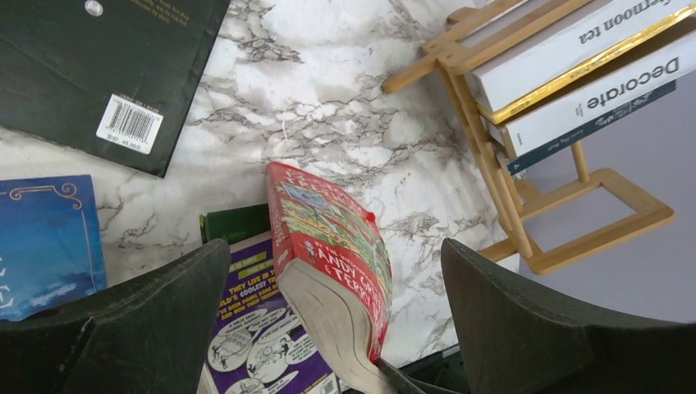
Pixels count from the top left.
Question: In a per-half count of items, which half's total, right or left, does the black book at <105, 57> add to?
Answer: Left

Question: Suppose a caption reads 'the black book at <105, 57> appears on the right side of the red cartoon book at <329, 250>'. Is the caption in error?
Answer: Yes

